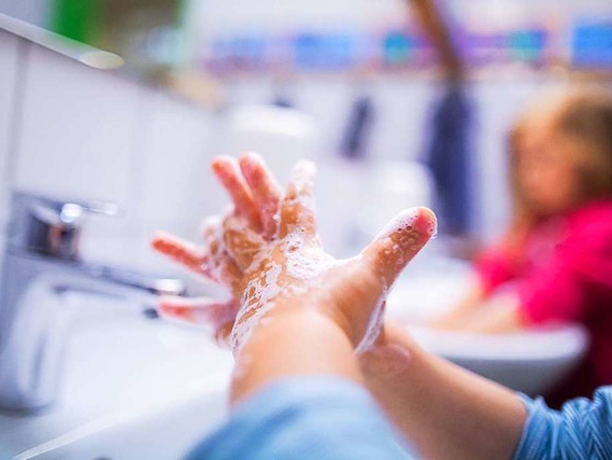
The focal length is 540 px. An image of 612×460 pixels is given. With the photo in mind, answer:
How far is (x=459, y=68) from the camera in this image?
1.80 meters

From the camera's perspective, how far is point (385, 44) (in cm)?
188

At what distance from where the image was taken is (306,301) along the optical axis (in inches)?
10.6

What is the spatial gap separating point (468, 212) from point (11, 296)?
5.08 feet

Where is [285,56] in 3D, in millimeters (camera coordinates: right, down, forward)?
(-74, -623, 1951)

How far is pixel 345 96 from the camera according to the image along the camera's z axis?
6.18 feet

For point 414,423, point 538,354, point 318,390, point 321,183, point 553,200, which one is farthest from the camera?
point 321,183

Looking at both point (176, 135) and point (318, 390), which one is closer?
point (318, 390)

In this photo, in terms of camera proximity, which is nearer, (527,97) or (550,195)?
(550,195)

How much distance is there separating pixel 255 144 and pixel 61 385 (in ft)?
1.34

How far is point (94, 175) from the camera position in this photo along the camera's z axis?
609 millimetres

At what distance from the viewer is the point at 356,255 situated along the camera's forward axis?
0.98 ft

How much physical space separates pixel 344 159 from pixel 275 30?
0.70 meters

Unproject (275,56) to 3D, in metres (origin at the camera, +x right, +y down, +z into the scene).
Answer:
(-0.11, -0.62, 1.95)

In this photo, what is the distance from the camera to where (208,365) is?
21.5 inches

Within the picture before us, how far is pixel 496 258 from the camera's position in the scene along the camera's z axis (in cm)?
122

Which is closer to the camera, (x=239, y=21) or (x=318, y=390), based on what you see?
(x=318, y=390)

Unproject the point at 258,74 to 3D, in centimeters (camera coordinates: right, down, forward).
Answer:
(-17, -55, 192)

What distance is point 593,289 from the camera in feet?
2.89

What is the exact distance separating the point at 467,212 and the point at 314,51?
2.55 ft

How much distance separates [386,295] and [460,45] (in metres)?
1.67

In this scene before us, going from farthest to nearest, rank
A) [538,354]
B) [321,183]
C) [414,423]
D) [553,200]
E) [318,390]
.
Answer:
[321,183] > [553,200] > [538,354] > [414,423] > [318,390]

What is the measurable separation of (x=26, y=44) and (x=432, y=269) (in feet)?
3.63
